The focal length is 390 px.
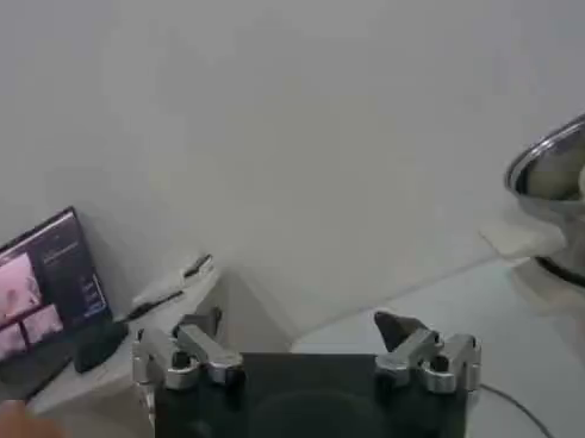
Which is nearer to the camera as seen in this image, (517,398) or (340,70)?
(517,398)

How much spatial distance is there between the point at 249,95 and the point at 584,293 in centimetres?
57.2

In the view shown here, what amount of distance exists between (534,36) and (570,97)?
0.11 metres

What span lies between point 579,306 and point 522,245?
0.07 metres

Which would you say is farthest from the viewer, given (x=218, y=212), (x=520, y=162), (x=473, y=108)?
(x=218, y=212)

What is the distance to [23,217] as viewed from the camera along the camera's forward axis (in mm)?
852

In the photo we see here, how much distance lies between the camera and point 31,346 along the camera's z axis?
841 millimetres

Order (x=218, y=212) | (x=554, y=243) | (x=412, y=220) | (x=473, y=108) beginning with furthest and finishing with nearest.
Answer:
1. (x=218, y=212)
2. (x=412, y=220)
3. (x=473, y=108)
4. (x=554, y=243)

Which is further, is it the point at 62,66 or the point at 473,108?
the point at 62,66

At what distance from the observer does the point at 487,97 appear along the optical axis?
641 mm

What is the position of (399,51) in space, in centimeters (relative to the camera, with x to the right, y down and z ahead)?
(17.5, -27.3, 64.5)

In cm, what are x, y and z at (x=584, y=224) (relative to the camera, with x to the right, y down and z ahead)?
(19.8, 0.4, 27.2)

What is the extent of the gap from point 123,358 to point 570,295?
0.52m

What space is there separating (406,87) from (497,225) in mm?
380

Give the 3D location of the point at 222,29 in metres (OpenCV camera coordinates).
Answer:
(-0.124, -0.334, 0.685)

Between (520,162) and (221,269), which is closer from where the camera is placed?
(520,162)

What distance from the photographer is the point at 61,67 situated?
2.472 ft

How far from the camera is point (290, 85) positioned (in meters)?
0.69

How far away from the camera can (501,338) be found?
0.52 meters

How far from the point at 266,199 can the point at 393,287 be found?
0.29 metres

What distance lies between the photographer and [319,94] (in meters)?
0.68

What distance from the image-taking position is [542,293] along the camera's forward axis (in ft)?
1.13

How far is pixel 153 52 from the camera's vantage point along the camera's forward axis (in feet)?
2.35
